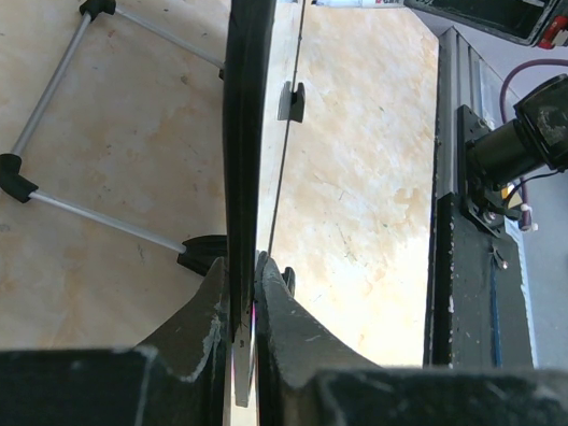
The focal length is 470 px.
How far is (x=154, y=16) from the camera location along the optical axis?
32.7cm

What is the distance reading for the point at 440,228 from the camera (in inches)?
18.67

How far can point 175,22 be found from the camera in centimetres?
34.0

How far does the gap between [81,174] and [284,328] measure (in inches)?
7.35

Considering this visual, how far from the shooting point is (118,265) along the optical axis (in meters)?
0.233

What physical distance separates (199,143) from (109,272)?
0.112 m

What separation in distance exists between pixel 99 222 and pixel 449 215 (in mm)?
360

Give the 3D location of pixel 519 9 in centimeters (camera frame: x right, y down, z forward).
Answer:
(14.3, -12.5, 29.4)

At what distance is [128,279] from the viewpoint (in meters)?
0.234

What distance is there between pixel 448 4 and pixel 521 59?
0.617m

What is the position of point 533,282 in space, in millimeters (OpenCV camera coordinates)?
(278, 78, 545)

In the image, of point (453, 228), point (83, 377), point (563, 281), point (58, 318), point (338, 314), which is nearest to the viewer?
point (83, 377)

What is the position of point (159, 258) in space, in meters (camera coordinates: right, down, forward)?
(-0.069, 0.025, 0.251)

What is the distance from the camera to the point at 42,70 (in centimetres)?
24.9

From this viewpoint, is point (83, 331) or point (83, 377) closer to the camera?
point (83, 377)

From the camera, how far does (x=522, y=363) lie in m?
0.446

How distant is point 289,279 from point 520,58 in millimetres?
716

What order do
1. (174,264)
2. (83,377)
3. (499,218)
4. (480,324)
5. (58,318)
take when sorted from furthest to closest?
1. (499,218)
2. (480,324)
3. (174,264)
4. (58,318)
5. (83,377)

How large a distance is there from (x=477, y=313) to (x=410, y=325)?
0.098 metres

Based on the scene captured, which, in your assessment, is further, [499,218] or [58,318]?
[499,218]

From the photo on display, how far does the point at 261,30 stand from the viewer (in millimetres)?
71

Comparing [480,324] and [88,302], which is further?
[480,324]

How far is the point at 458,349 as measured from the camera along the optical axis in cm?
39.6
